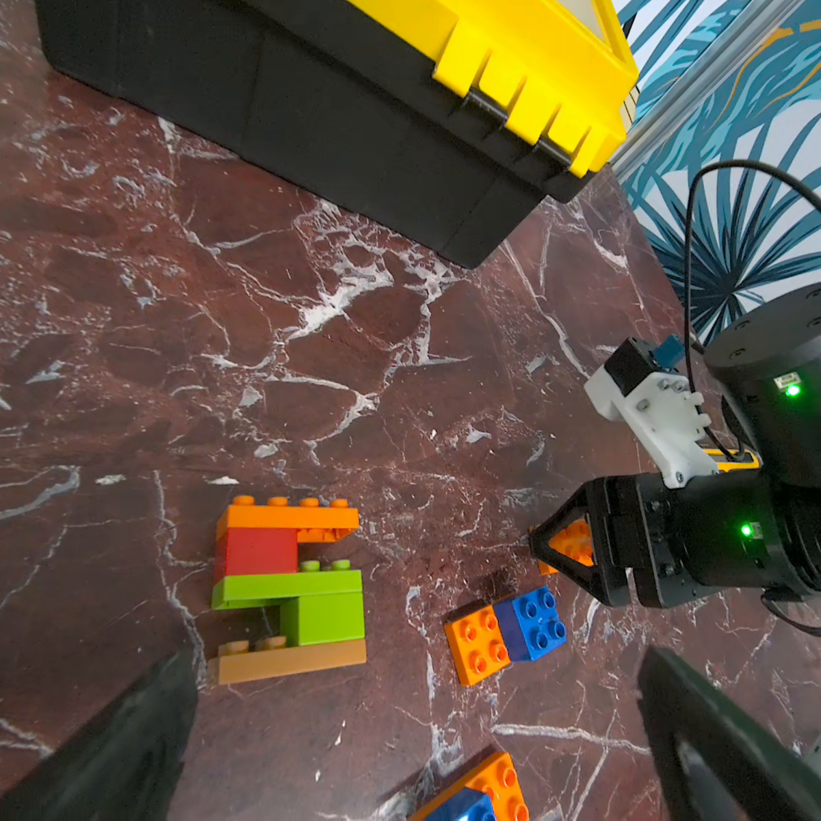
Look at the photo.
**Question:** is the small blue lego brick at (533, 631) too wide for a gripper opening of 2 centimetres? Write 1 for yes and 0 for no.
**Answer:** 1

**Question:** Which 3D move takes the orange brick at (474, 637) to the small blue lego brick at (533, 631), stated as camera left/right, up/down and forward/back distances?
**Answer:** Right: 3.5 centimetres, then up: 0.2 centimetres, then forward: 0.3 centimetres.

